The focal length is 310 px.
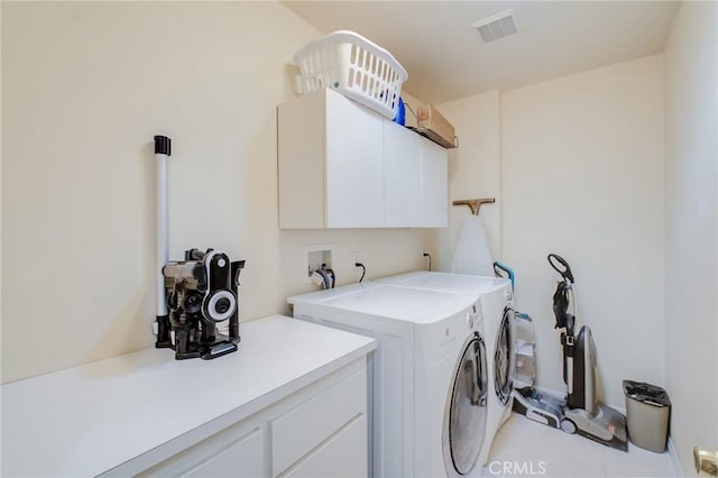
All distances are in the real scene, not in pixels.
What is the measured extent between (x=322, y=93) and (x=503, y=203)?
6.21ft

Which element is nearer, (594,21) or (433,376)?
(433,376)

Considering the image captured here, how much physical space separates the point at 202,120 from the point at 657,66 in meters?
2.77

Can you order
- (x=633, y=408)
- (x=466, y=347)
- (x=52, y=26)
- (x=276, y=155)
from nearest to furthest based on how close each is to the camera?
(x=52, y=26) → (x=466, y=347) → (x=276, y=155) → (x=633, y=408)

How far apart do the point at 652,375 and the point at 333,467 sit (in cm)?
232

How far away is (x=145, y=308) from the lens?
112 cm

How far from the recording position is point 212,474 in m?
0.68

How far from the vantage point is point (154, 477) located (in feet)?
1.96

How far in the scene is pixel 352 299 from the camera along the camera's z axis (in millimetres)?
1532

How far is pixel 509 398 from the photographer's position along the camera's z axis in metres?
2.06

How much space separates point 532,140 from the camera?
2.48m

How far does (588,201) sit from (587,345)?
1.01 metres

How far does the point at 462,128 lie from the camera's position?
2.75 meters

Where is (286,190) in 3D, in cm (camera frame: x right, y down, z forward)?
(-36, -24, 154)

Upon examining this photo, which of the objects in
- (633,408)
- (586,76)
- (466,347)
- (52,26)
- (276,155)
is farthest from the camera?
(586,76)

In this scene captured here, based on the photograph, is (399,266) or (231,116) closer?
(231,116)

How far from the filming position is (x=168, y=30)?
1176mm

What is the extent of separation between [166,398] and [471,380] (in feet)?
3.98

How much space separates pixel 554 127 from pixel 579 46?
56cm

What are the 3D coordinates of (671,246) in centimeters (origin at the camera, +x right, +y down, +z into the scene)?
(185, 4, 184)

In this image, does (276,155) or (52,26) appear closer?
(52,26)

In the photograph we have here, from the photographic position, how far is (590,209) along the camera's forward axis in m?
2.26

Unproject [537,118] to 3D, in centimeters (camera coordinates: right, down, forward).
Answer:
(141, -95, 245)
